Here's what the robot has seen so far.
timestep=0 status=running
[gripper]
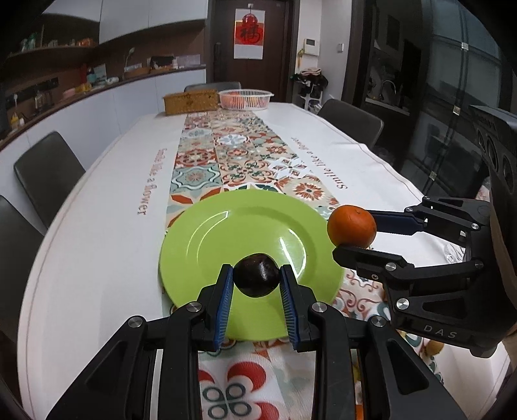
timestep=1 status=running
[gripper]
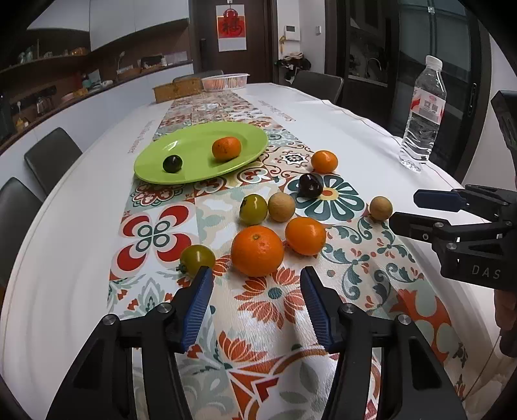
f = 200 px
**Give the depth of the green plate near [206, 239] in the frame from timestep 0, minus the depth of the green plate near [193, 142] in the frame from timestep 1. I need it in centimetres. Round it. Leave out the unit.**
-8

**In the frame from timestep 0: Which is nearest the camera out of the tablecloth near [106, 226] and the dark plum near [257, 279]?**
dark plum

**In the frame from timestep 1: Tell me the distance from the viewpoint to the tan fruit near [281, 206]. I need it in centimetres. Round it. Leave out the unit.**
18

